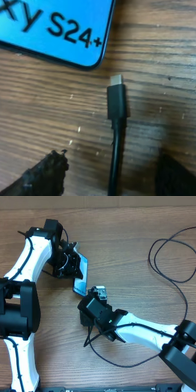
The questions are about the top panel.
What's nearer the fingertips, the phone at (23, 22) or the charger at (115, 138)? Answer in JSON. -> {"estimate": "charger"}
